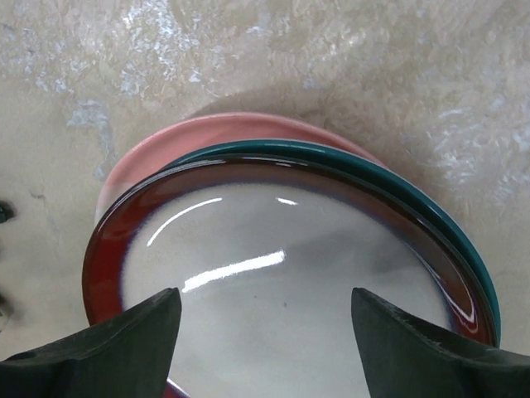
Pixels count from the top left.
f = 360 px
Prompt: is the pink plate at (209, 130) too far away for the fingertips if they can only reach 4 cm? (Y/N)
Response: Y

Prompt: From the camera's view, to reach the pink plate at (209, 130), which way must the teal bowl at (377, 177) travel horizontally?
Response: Left

Prompt: fingertips past the teal bowl at (377, 177) after moving the gripper 5 cm forward? (Y/N)
Response: Y

